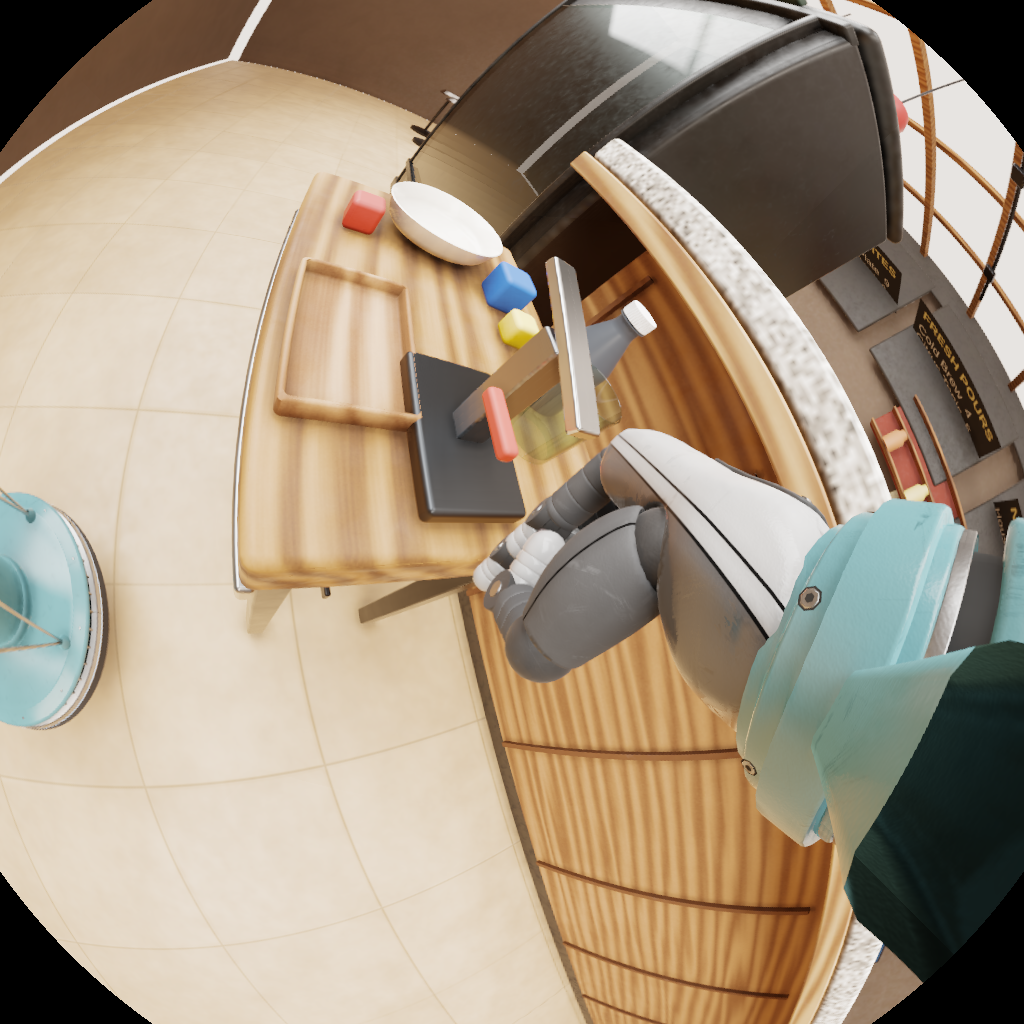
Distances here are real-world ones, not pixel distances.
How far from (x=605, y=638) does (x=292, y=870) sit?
44.89 inches

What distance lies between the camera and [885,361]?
230.4 centimetres

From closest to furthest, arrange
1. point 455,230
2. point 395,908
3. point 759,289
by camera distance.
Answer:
point 759,289
point 455,230
point 395,908

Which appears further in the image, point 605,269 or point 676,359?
point 605,269

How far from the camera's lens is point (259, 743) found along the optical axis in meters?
0.651

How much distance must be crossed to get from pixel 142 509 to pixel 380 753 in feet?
2.996

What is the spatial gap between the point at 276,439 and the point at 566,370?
0.200 metres

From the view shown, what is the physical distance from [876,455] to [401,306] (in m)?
4.588

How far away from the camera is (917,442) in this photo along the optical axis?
213.0 cm

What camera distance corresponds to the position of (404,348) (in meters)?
0.320

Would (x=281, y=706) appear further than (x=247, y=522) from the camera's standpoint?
Yes

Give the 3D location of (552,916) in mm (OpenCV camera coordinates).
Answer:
(148, 1482, 800)

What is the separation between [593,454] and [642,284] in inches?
16.11

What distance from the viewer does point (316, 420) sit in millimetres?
249

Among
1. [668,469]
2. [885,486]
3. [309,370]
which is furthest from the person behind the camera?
[885,486]

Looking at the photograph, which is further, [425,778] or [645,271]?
[425,778]

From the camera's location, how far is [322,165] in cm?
155.2

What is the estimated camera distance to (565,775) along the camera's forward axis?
0.833 meters

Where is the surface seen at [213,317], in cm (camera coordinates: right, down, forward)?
(-104.6, -68.1, 90.3)

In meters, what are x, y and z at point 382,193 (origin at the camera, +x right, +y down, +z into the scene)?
(-0.205, -0.504, 0.421)

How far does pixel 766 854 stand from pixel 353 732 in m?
1.037

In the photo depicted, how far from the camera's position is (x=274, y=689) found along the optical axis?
73.7 cm

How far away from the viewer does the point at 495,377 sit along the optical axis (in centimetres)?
26.9
